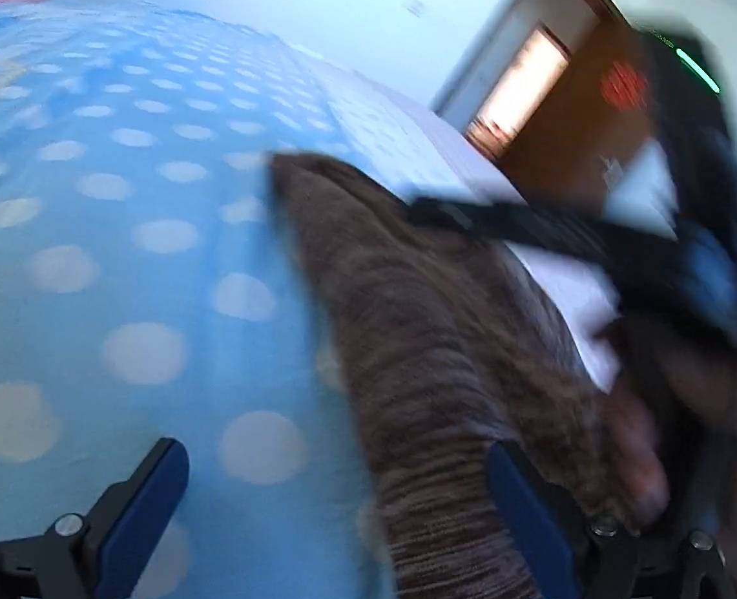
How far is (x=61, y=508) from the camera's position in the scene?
7.6 cm

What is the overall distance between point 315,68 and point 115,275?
0.81m

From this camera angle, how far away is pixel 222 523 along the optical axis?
10.1 cm

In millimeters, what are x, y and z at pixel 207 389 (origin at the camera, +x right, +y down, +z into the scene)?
(-59, 33, 134)

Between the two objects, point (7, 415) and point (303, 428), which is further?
point (303, 428)

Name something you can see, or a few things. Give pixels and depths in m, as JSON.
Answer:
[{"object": "blue polka-dot bedspread", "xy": [53, 281], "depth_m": 0.126}, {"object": "brown door", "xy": [570, 106], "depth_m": 2.219}, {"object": "brown striped knit garment", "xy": [441, 377], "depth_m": 0.153}]

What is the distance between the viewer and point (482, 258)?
0.930ft

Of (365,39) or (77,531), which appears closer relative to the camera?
(77,531)

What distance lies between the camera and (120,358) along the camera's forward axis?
12.3cm

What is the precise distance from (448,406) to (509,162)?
290.9cm

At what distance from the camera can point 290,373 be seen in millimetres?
160

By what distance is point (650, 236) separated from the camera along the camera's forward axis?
10.1 cm

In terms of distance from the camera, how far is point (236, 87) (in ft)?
1.35

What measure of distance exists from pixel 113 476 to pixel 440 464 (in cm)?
11.0

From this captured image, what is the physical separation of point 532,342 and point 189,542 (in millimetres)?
228

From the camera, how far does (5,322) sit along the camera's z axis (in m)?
0.10

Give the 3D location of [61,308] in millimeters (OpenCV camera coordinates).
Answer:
(-120, 1, 121)

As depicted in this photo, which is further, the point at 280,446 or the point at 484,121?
the point at 484,121
